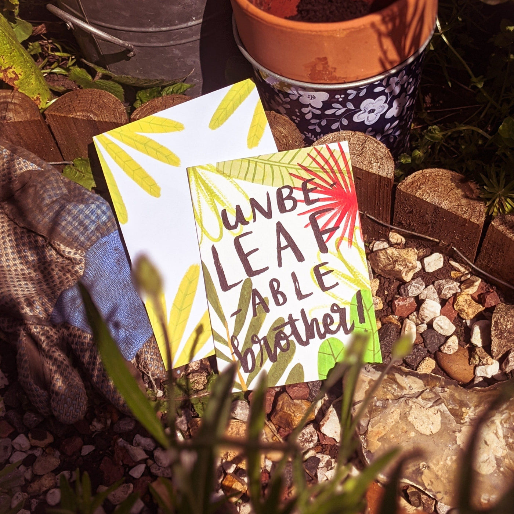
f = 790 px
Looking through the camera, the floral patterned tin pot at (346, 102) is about 19.6 inches away.
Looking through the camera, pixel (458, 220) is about 19.7 inches away.
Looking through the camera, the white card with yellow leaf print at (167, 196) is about 20.2 inches away.
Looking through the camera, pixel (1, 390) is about 20.9 inches away.
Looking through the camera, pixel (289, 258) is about 20.2 inches away.
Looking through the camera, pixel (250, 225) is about 20.2 inches away.
